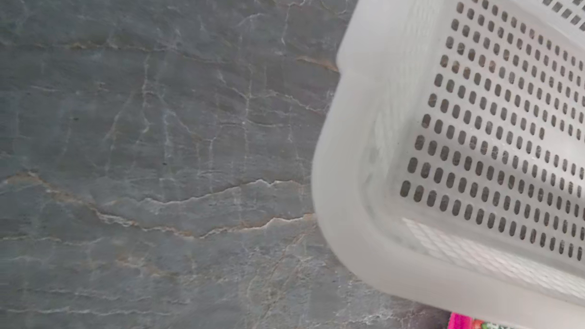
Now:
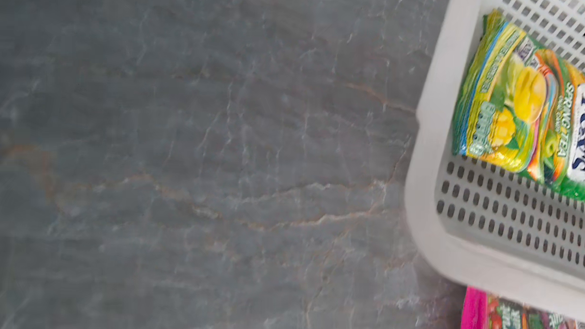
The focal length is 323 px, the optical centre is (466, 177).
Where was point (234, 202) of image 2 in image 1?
[154, 206]
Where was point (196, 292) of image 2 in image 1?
[105, 318]
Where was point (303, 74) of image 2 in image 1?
[243, 45]
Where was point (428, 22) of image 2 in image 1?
out of view
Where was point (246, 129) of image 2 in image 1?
[168, 114]
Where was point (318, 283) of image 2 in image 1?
[265, 301]
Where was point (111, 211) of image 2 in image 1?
out of view
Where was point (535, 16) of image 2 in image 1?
out of view
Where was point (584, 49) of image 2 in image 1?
out of view
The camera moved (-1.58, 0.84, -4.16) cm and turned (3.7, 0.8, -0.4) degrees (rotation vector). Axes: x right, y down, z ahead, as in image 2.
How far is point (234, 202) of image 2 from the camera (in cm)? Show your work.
Match in image 1: (154, 206)
Lens distortion: small
Corrected for the turn = (154, 206) rotated by (-3.7, -0.8, 0.4) degrees = (142, 225)
Parallax in x = 142 - 234 = -92 px
Pixels from centre = 142 - 466 = -324 px
Depth = (focal length · move right - pixels from centre · move ahead) / parallax = (323 · (-1.58) - (-324) · (-4.16)) / (-92) = (-510.34 - 1347.84) / (-92) = -1858.18 / (-92) = 20.2 cm
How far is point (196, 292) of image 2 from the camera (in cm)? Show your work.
Match in image 1: (105, 318)
Lens distortion: small, but non-square pixels can throw off triangulation
Depth by eye ≈ 18.5 cm
